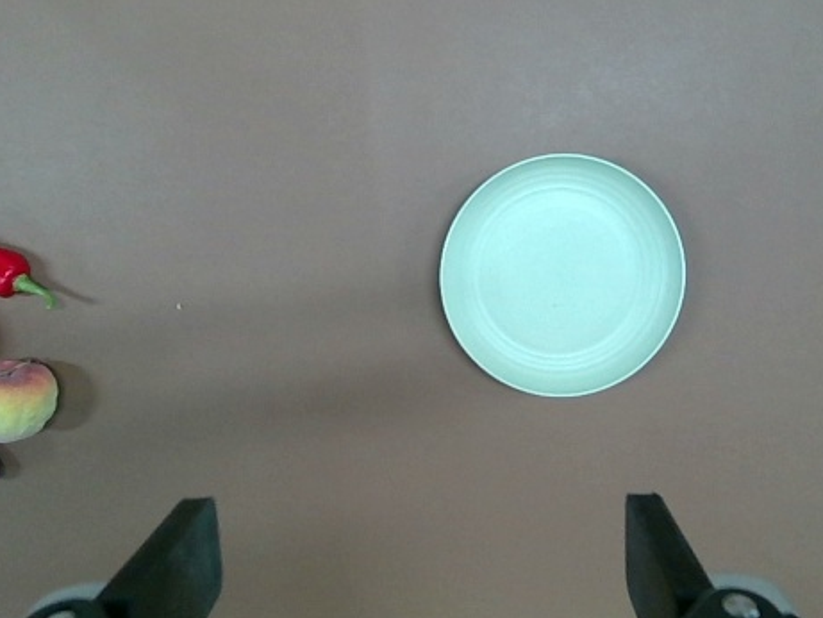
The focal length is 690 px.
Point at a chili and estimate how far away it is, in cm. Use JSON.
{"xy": [2, 270], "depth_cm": 63.3}
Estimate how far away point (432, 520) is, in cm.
67.8
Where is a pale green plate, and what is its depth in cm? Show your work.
Pixel: (561, 261)
Edges: (440, 275), (684, 275)
Apparent span = 684 - 440 = 244 px
True span ≈ 22.3 cm
Distance = focal length * true span / apparent span = 690 * 22.3 / 244 = 63.1 cm
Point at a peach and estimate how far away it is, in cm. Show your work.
Pixel: (6, 400)
Edges: (6, 361), (6, 442)
Apparent span = 442 - 361 = 81 px
True span ≈ 7.3 cm
Distance = focal length * true span / apparent span = 690 * 7.3 / 81 = 62.2 cm
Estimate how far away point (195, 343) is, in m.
0.665
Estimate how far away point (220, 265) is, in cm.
65.6
